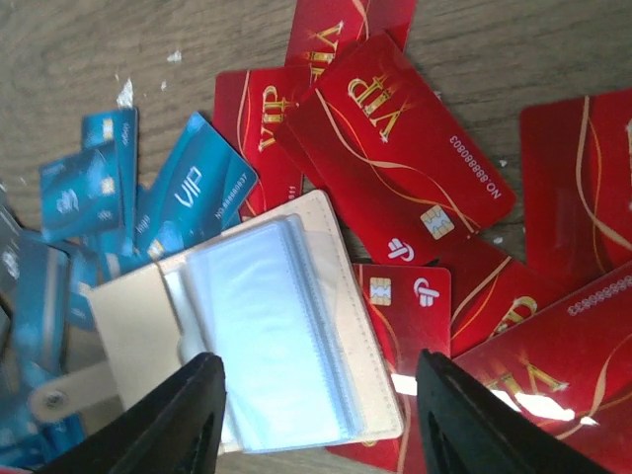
**Suppose the picture is rotated 180 degrees. Which side of the gripper would the glossy red card at column 497, row 291 then be on, left or right?**
left

**To slide the glossy red card at column 497, row 291 toward the centre of the photo, which side of it should you push on, right or left?**
right

**With pixel columns counted from the left edge, is the red credit card at column 578, row 138's column minus the centre column negative or positive?**
positive

